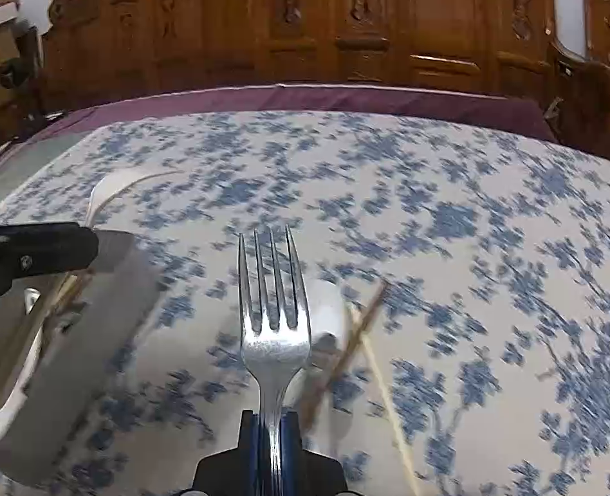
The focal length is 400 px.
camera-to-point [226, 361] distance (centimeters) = 25.8
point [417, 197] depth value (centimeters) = 39.8
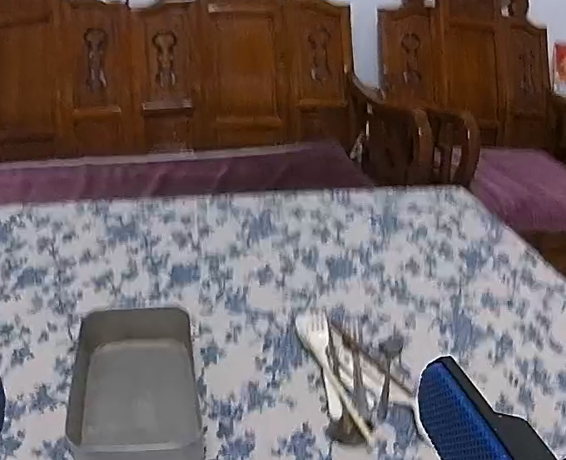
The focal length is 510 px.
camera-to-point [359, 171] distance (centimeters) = 143.6
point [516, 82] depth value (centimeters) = 168.8
